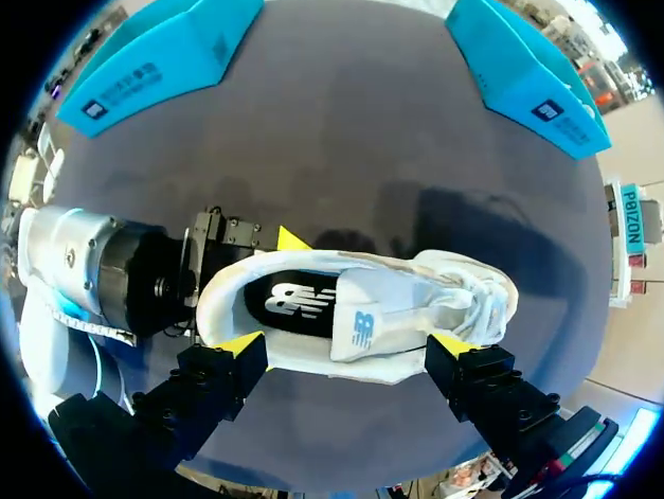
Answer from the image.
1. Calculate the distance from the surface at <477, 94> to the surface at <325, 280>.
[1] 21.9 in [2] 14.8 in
2
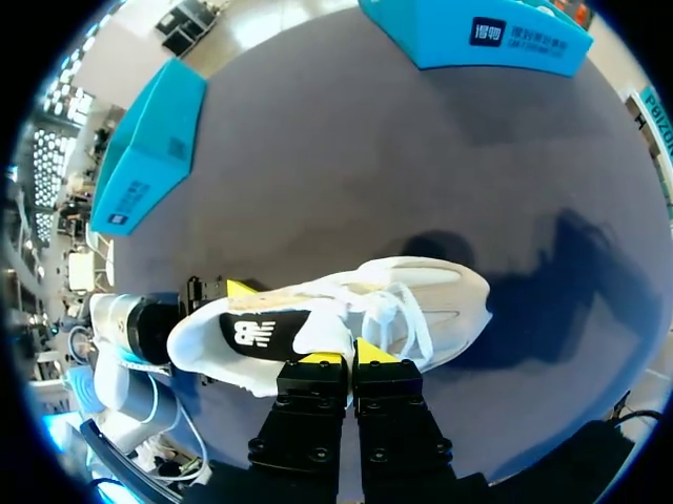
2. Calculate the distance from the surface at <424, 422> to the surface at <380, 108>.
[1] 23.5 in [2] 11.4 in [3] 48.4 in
2
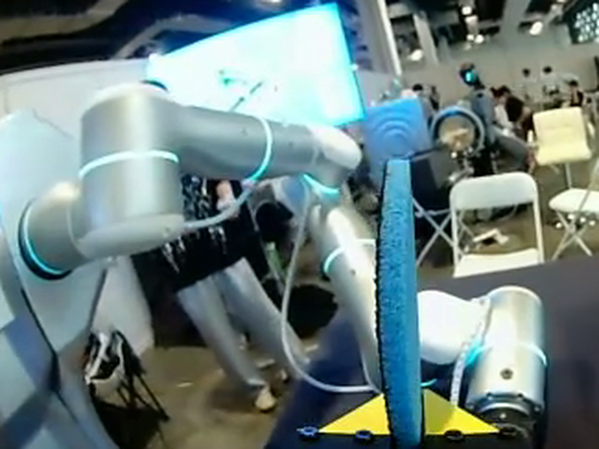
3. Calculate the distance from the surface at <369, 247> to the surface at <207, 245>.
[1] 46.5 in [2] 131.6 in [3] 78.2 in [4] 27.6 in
1
